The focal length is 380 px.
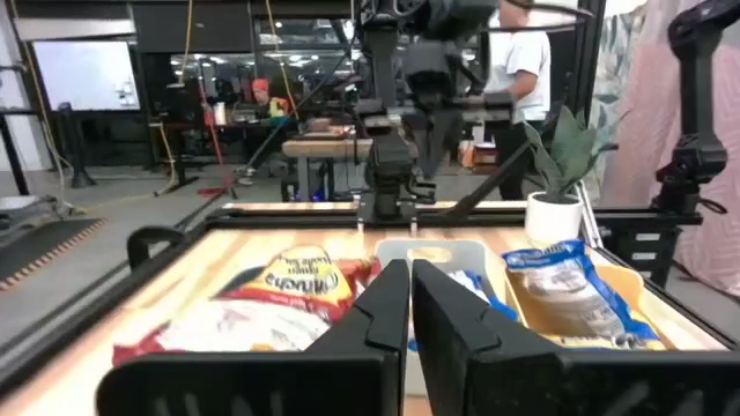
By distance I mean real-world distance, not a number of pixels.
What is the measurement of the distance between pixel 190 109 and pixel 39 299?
265.5 cm

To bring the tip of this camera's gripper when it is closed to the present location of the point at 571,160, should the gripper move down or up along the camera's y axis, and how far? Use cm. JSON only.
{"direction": "up", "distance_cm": 10.9}

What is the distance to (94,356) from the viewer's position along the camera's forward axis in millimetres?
417

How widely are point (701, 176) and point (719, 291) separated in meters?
2.13

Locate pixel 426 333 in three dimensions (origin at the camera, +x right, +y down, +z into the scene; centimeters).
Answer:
(1.2, 2.8, 8.5)

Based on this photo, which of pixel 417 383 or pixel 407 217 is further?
pixel 407 217

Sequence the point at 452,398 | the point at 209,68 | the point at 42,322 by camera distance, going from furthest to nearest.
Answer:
the point at 209,68, the point at 42,322, the point at 452,398

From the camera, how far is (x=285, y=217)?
81.6 centimetres

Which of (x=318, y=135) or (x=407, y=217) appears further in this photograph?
(x=318, y=135)

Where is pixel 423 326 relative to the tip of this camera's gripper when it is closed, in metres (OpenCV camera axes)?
(0.002, 0.008, -0.022)

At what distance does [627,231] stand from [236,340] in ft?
2.69

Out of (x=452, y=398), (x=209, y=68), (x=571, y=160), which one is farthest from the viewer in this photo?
(x=209, y=68)

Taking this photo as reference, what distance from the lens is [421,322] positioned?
89 millimetres

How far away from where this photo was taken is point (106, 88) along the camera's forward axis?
432.6 centimetres

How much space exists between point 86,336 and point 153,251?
0.24 meters

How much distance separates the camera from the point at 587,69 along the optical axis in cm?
69.9

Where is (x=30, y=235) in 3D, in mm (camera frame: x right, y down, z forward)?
(-2872, 195, 3099)

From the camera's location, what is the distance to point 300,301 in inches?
13.21

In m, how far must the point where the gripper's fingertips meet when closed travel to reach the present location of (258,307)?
0.22

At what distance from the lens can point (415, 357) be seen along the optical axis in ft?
1.02

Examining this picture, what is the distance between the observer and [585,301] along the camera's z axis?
1.080 feet

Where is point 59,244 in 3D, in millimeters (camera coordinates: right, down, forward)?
(-2464, 255, 2902)

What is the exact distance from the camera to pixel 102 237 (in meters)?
3.04

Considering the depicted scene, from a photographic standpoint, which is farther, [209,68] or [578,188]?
[209,68]

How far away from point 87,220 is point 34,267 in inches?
40.90

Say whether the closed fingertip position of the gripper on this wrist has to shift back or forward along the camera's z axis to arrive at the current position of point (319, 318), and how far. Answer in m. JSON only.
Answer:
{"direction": "forward", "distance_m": 0.200}

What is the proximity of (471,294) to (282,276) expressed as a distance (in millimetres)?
292
